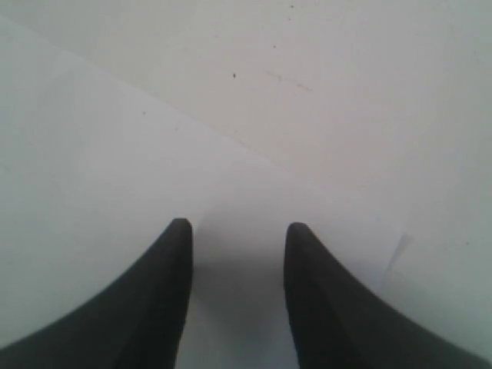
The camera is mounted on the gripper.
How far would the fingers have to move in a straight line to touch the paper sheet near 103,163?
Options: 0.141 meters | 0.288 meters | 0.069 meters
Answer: 0.069 meters
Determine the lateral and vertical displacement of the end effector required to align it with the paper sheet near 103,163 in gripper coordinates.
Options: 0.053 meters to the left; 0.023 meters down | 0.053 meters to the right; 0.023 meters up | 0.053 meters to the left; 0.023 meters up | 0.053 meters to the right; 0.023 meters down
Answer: 0.053 meters to the left; 0.023 meters up
